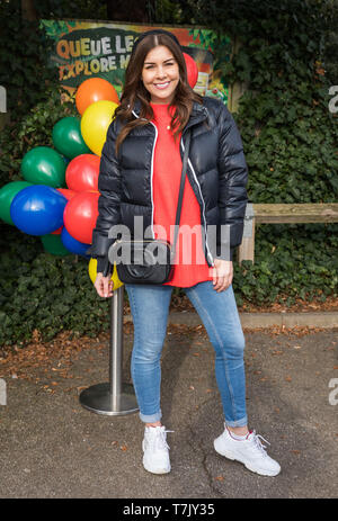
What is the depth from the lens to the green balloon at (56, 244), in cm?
368.8
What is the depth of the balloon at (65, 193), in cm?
325.8
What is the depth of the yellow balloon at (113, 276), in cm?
299.6
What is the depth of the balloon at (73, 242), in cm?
322.7
